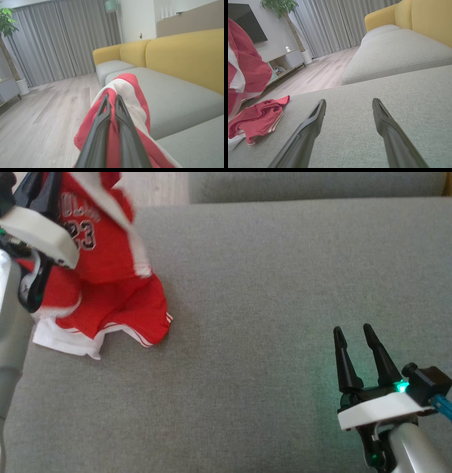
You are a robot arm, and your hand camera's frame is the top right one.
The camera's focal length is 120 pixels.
Is the low cabinet near (286,60) nearer than 5 metres to the camera or not? Reply YES or NO. -> YES
Seen from the camera, which is farther off, the surface at (408,50) or the surface at (289,79)? -> surface at (289,79)
What distance is the surface at (349,68) from the camera at? I need it in metres. Roughly is fine. Digits only. -> 0.7
